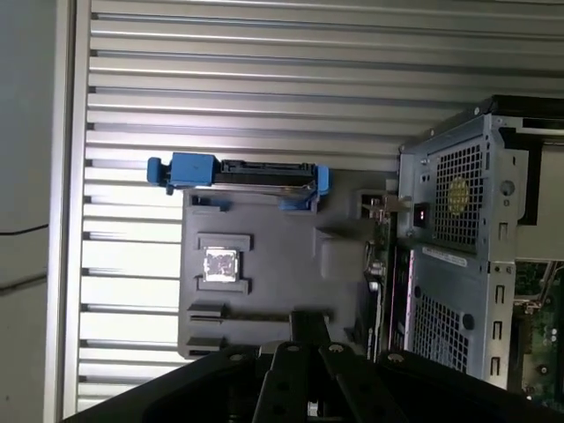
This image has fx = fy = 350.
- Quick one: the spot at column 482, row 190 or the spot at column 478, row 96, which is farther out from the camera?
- the spot at column 478, row 96
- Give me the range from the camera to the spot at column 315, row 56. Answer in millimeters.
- It's 377mm away.
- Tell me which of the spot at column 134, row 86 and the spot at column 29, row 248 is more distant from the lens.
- That's the spot at column 29, row 248.
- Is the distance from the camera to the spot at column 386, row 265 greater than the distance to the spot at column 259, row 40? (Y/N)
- N
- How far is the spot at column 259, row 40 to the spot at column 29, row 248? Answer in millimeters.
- Close to 1230mm.
